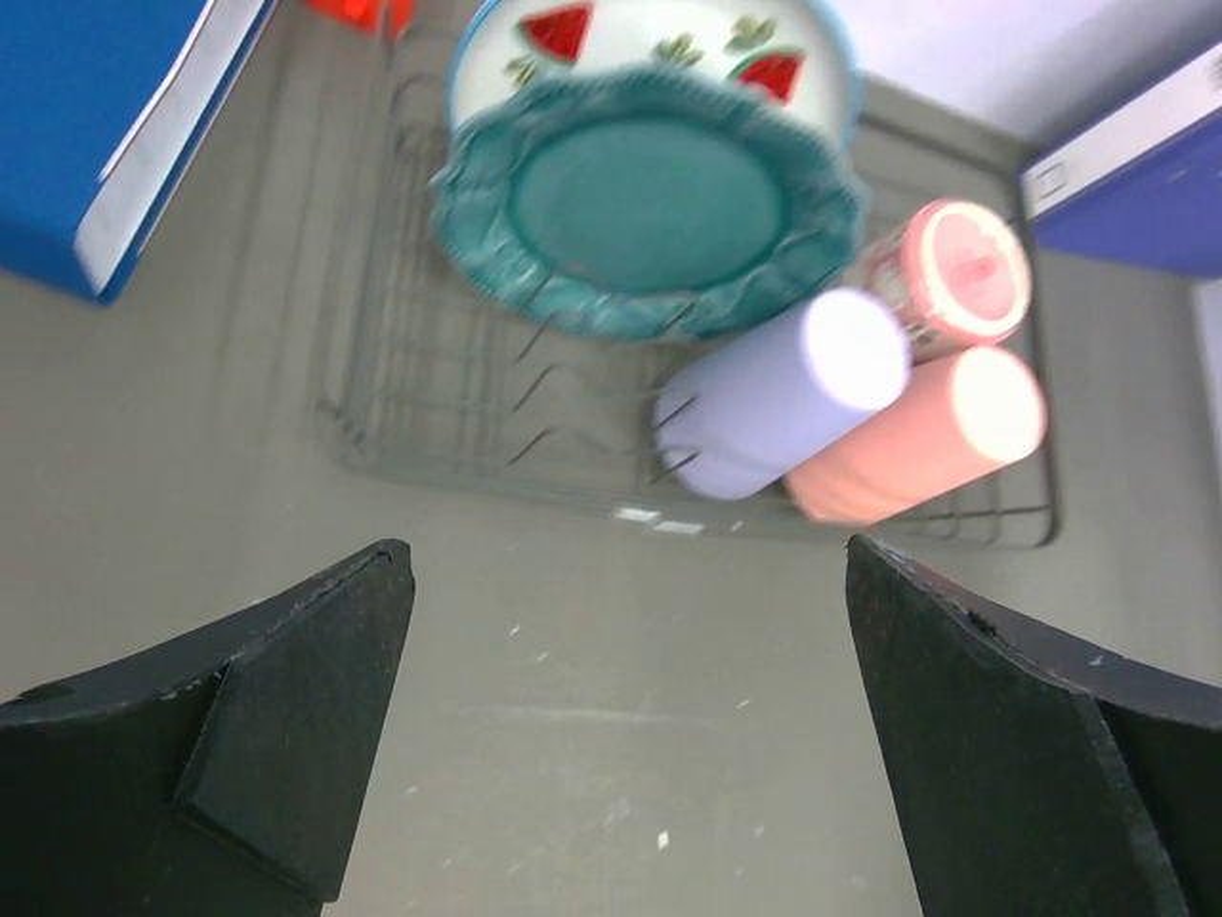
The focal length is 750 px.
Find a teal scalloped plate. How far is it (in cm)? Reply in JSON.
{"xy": [642, 201], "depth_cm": 35.6}
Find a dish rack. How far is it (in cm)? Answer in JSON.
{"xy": [447, 390], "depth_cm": 42.3}
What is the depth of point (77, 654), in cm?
33.2
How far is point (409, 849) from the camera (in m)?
0.364
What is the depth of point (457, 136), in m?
0.307
